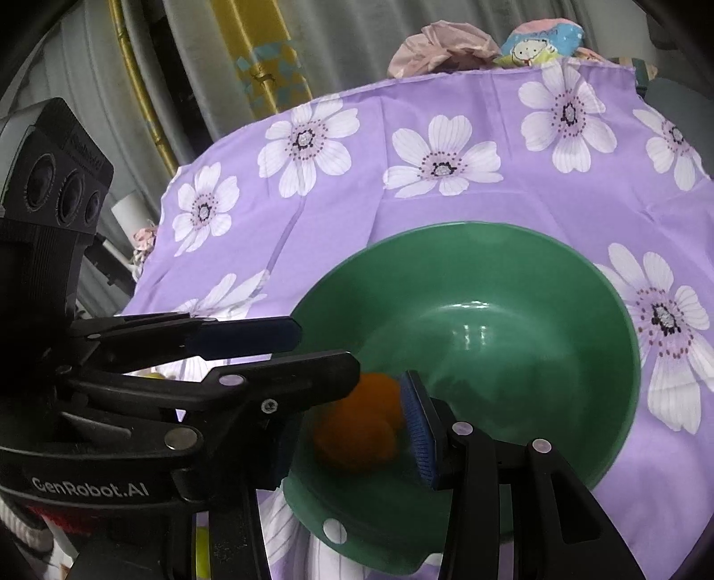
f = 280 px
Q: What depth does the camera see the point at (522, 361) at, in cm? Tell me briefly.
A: The point at (522, 361) is at a depth of 17.4 cm.
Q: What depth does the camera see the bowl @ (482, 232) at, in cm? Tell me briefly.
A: The bowl @ (482, 232) is at a depth of 18.9 cm.
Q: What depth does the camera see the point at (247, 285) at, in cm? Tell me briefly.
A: The point at (247, 285) is at a depth of 37.8 cm.
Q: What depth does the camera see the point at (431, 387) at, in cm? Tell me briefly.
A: The point at (431, 387) is at a depth of 19.0 cm.
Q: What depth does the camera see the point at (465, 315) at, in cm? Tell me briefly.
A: The point at (465, 315) is at a depth of 21.6 cm.
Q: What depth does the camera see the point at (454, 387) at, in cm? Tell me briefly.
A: The point at (454, 387) is at a depth of 18.5 cm.
